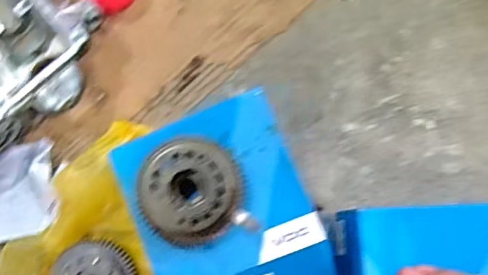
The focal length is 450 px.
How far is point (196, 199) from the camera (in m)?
0.381
